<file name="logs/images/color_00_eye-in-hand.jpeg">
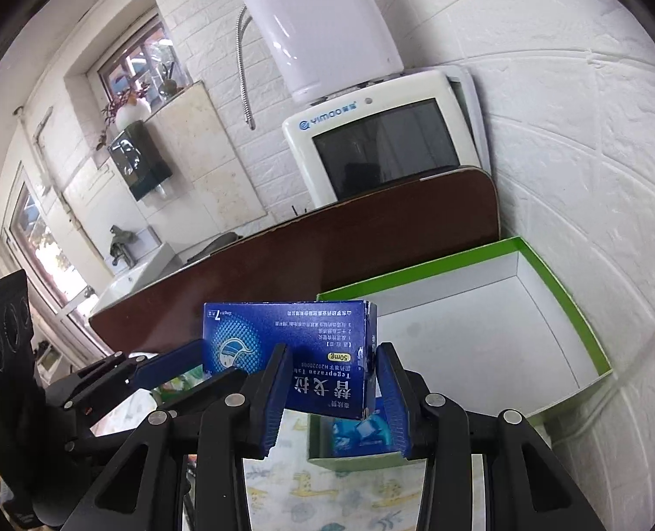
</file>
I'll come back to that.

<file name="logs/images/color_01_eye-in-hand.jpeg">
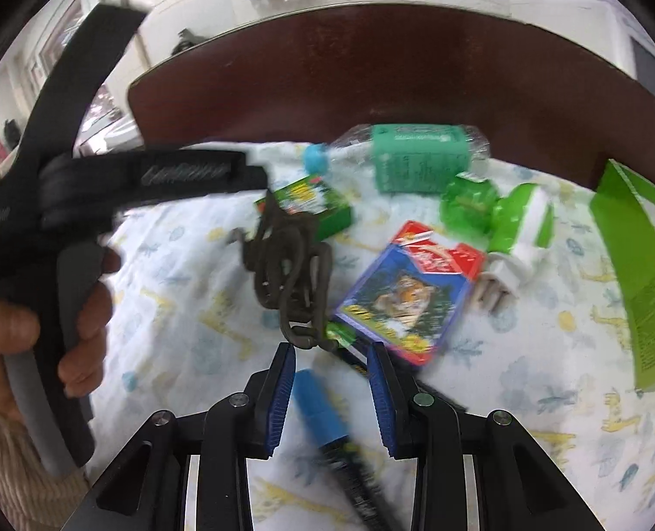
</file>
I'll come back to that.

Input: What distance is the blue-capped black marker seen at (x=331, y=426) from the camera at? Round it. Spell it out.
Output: eleven centimetres
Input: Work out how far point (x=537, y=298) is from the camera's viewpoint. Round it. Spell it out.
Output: fourteen centimetres
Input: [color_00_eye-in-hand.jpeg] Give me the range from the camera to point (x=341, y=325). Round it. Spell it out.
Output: eleven centimetres
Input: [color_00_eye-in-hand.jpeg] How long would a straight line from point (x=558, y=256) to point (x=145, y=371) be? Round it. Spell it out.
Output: thirty-five centimetres
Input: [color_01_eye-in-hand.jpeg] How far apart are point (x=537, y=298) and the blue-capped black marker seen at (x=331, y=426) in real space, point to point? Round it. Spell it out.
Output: fifteen centimetres
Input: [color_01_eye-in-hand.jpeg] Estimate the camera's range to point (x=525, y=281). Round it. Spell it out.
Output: thirteen centimetres
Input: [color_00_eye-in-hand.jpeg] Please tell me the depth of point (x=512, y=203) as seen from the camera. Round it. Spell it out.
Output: twenty-six centimetres
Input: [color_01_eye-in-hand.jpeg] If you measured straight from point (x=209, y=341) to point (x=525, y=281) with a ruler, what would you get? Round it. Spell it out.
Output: twenty centimetres
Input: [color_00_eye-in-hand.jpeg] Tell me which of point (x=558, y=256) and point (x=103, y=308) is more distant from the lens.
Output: point (x=103, y=308)
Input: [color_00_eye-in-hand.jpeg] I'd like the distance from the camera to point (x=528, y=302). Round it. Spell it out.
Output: twenty-six centimetres
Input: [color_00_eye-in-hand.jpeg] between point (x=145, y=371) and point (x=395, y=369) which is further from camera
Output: point (x=145, y=371)
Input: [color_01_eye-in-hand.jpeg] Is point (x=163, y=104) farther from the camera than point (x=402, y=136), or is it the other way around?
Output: point (x=163, y=104)
